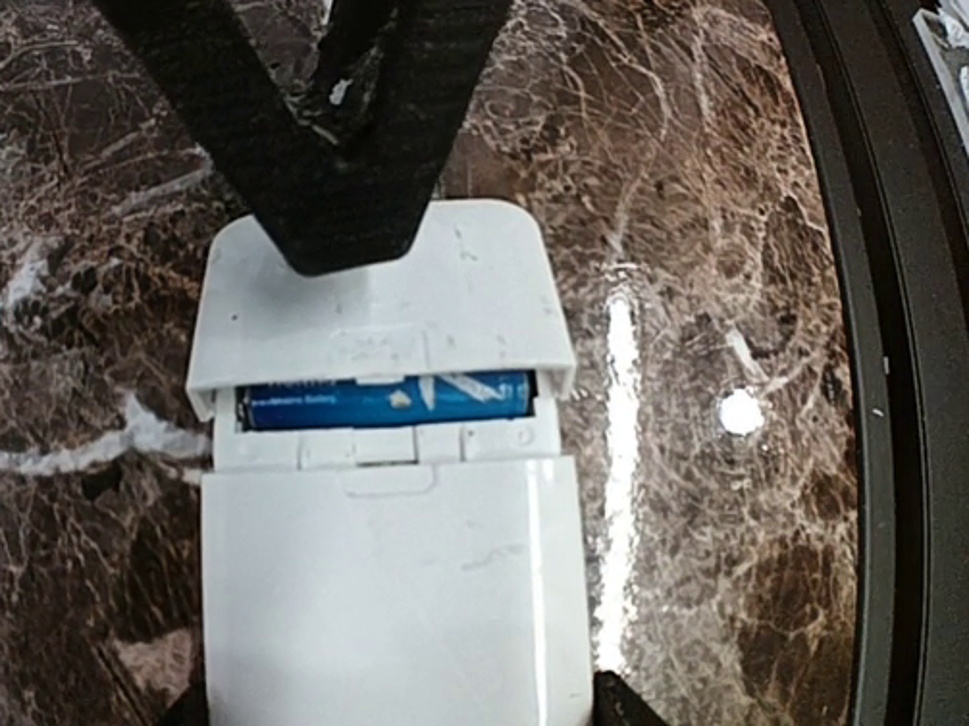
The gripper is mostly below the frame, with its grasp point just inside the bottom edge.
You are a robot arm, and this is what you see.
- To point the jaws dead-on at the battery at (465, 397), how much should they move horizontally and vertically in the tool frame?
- 0.008 m to the right, then 0.044 m up
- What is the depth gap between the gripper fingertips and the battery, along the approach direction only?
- ~0.023 m
